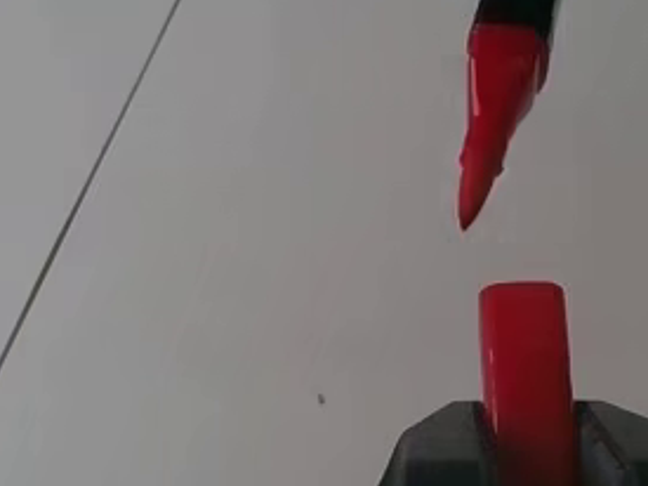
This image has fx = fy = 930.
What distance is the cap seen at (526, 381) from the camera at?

3.8 in

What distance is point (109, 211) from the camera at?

11.1 in

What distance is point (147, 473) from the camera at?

8.3 in

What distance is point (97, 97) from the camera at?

12.9 in

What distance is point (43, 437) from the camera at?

9.0 in

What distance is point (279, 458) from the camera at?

8.0 in

